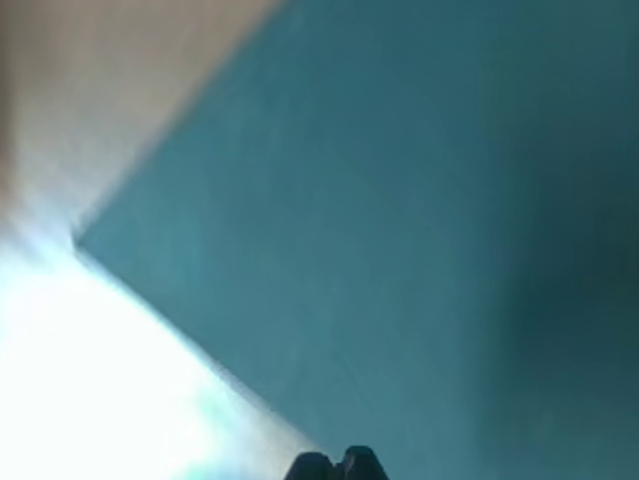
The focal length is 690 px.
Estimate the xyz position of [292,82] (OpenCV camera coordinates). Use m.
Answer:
(-0.010, -0.063, 0.276)

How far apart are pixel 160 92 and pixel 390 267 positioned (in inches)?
4.62

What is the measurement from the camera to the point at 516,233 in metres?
0.27

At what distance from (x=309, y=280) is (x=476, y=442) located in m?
0.09

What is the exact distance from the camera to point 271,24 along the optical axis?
0.911 ft

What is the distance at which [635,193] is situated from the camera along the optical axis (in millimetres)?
271

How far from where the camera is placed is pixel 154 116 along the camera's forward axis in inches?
11.18

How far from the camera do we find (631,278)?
270 mm

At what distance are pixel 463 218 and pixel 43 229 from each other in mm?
170

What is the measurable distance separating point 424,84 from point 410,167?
0.03 metres

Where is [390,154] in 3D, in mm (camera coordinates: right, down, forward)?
(28, -34, 273)

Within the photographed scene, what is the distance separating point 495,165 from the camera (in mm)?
272

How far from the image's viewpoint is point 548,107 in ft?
0.89

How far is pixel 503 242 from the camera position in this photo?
27.0cm

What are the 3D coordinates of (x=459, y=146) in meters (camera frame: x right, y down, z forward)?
(0.055, -0.037, 0.272)

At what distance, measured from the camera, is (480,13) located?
0.27 metres

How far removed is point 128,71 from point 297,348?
5.19 inches

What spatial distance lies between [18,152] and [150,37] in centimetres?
7.2
